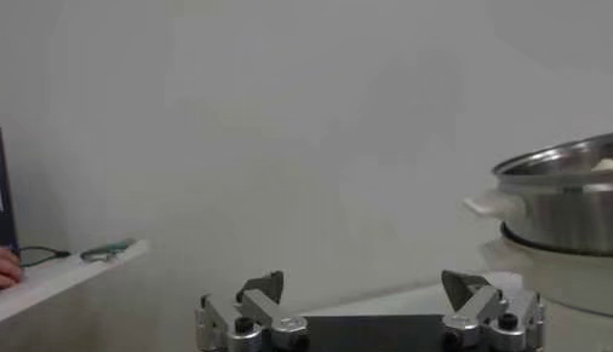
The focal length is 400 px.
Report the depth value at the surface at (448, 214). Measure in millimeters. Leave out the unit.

717

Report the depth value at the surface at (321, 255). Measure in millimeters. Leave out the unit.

757

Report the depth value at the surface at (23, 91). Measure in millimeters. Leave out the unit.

814

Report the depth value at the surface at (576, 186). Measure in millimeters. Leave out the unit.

306

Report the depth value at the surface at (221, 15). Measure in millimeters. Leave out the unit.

739

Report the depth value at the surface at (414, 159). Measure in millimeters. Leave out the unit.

715

